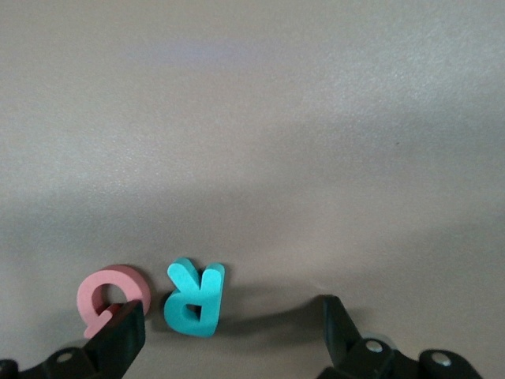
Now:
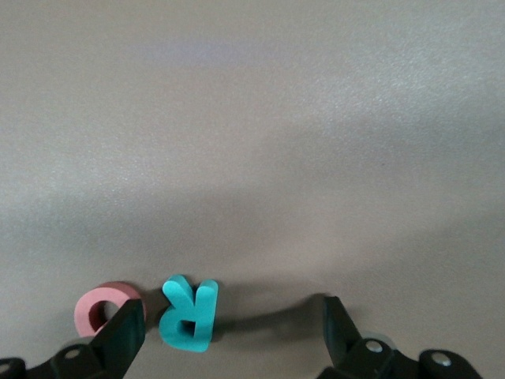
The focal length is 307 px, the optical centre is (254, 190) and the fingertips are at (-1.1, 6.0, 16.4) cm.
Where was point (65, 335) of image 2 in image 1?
[67, 319]
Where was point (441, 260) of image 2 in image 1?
[448, 257]
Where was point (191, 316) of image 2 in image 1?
[197, 300]
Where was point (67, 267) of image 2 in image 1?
[69, 249]
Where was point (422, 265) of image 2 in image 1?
[428, 263]
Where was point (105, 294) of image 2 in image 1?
[108, 276]
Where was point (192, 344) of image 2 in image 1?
[198, 329]
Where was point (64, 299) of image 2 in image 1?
[66, 282]
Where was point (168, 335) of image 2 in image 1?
[173, 319]
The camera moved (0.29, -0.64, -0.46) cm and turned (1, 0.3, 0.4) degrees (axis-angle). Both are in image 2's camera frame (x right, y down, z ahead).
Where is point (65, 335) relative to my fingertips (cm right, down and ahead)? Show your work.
Match in image 1: (67, 319)
Lens distortion: small
With the camera's turn undone = (67, 319) rotated by (-1, -0.3, -0.4) degrees = (64, 327)
Disparity in y = 327 - 335 = -8 px, too small to triangulate
Depth ≈ 15.9 cm
Right of the camera ≈ -10.0 cm
Down from the camera ≈ 7.6 cm
From the fingertips = (right, down, depth) - fingertips = (-10.0, 7.6, 15.9) - (-1.1, 6.0, 16.4) = (-8.9, 1.6, -0.5) cm
Between the fingers? no
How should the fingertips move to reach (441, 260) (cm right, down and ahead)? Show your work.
Match in image 1: (448, 257)
Lens distortion: small
With the camera's turn undone = (448, 257) rotated by (-1, -0.3, -0.4) degrees = (447, 261)
Disparity in x = 447 - 441 = 6 px, too small to triangulate
Depth ≈ 14.5 cm
Right of the camera ≈ 9.0 cm
Down from the camera ≈ 3.3 cm
From the fingertips = (right, down, depth) - fingertips = (9.0, 3.3, 14.5) - (-1.1, 6.0, 16.4) = (10.1, -2.7, -1.9) cm
Between the fingers? no
